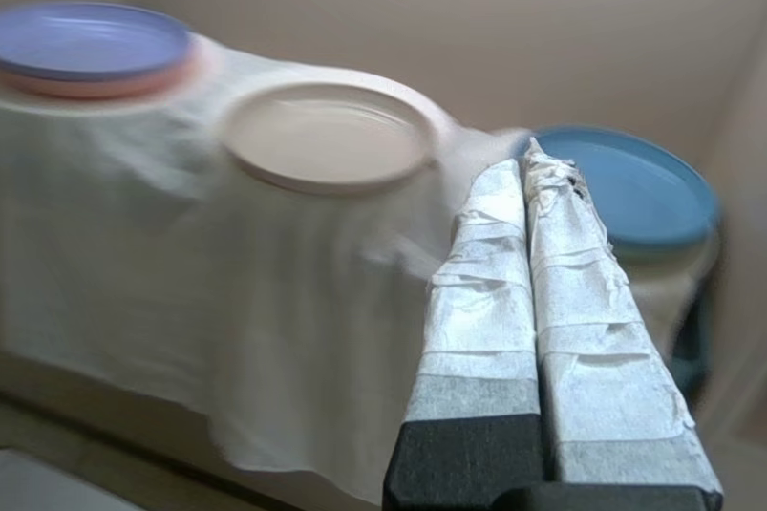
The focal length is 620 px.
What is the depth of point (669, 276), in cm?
51.3
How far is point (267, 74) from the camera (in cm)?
68.2
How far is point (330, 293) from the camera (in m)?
0.529
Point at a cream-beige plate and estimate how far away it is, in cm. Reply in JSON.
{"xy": [331, 139], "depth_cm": 59.7}
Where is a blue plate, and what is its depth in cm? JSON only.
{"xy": [64, 41], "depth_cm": 64.7}
